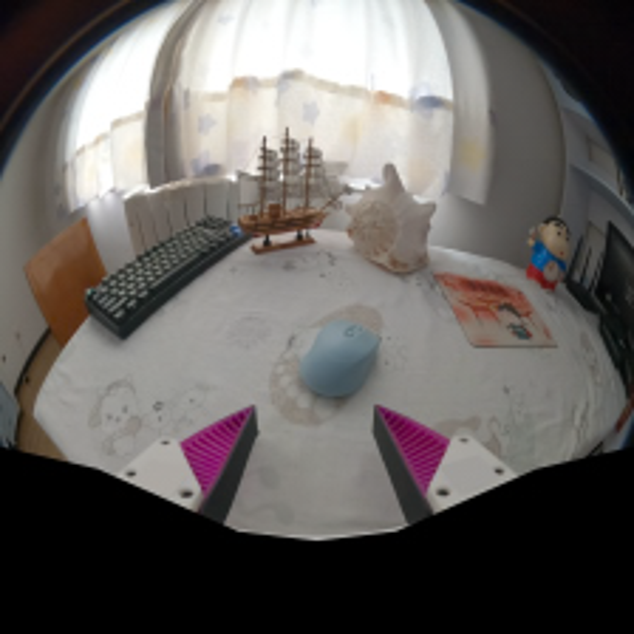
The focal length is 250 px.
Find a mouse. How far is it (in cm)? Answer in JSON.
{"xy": [341, 355], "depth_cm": 22.2}
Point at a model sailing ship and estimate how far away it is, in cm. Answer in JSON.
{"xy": [278, 202], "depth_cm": 40.8}
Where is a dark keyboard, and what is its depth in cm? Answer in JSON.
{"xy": [123, 301], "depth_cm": 25.5}
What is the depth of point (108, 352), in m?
0.227
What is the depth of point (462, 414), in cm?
21.1
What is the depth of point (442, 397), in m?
0.229
